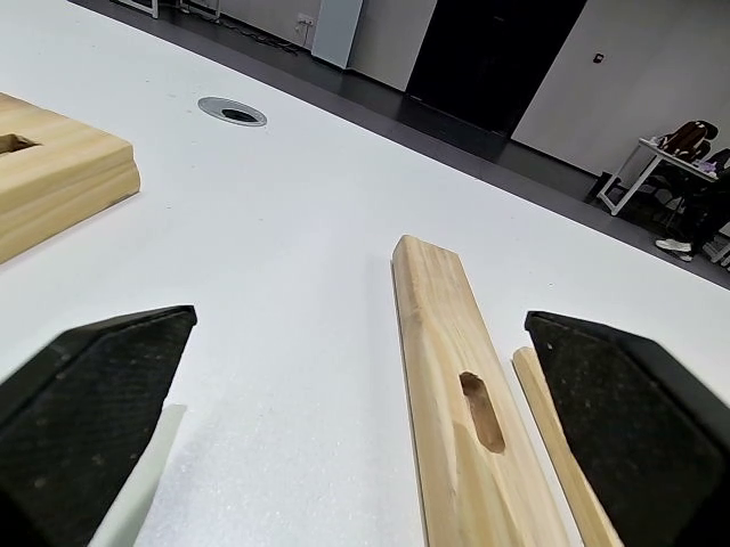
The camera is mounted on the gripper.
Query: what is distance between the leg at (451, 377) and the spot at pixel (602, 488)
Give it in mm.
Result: 63 mm
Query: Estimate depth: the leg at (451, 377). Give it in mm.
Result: 128 mm
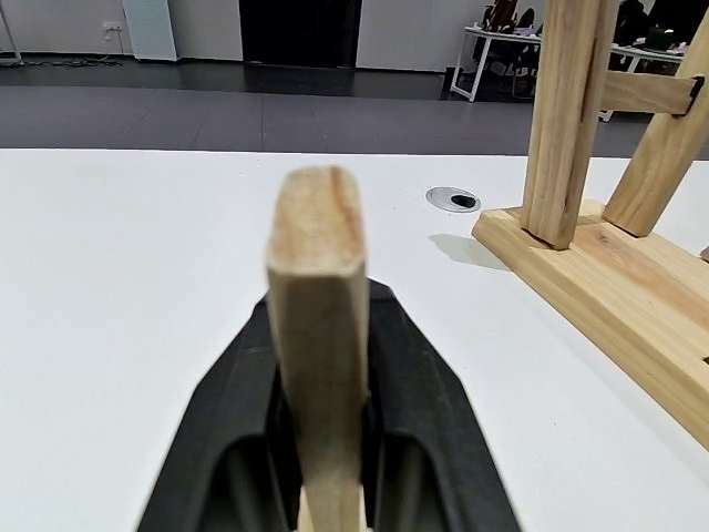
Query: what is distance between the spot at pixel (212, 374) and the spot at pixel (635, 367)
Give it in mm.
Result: 237 mm
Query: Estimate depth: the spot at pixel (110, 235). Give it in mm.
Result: 261 mm
